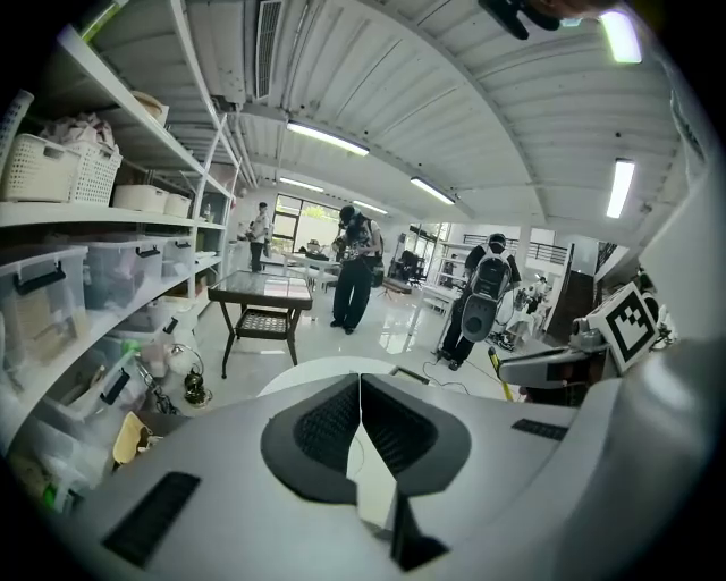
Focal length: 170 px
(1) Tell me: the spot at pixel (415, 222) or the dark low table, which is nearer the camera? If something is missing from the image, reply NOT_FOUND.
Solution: the dark low table
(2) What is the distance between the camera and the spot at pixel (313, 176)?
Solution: roughly 372 centimeters
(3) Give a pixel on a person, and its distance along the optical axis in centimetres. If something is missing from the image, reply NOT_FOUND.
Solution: (352, 274), 206 centimeters
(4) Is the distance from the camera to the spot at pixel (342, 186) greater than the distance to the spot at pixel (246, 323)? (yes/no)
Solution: yes
